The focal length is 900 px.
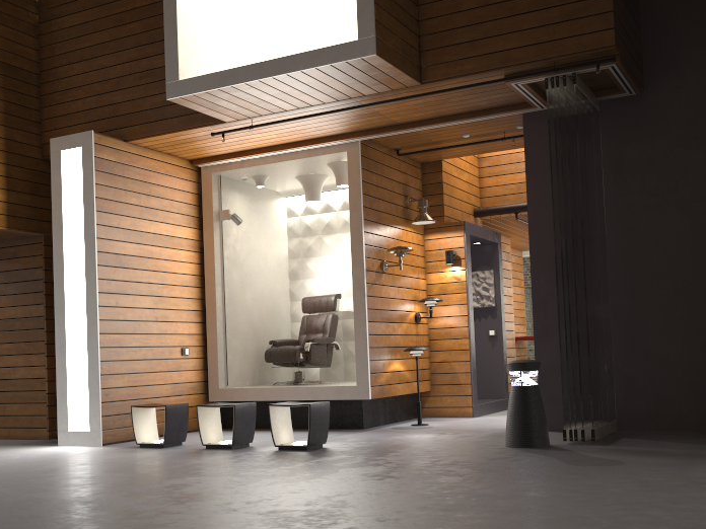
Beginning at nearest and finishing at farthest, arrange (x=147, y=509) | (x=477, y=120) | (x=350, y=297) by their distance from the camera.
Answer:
(x=147, y=509), (x=477, y=120), (x=350, y=297)

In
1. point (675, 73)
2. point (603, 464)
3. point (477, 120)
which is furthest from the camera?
point (477, 120)

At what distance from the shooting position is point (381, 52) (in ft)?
23.3

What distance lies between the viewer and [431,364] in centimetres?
1074

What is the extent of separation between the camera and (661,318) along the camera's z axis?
8.13 m

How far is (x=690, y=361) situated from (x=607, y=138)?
2.16 m

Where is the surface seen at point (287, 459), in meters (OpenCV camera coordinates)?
(-0.50, 1.50, 6.81)

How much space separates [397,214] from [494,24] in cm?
307

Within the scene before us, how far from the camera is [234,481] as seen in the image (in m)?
5.65

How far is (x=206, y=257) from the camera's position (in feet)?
33.5

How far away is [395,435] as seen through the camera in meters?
8.57

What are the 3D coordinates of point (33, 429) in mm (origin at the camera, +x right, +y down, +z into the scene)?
(-3461, 1785, 9515)

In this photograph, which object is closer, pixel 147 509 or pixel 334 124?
pixel 147 509

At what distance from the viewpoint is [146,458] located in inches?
284

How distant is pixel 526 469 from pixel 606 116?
4002 millimetres

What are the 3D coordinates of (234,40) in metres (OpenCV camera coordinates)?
(-1.13, -2.14, 8.65)

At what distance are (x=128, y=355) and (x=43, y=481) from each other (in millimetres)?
3040

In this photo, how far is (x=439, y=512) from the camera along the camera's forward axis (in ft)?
14.2

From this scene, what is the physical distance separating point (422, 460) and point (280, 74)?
326cm

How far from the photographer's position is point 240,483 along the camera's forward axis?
554 centimetres

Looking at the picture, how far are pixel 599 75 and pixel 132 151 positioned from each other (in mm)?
4633

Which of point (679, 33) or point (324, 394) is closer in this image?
point (679, 33)

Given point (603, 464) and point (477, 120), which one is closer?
point (603, 464)
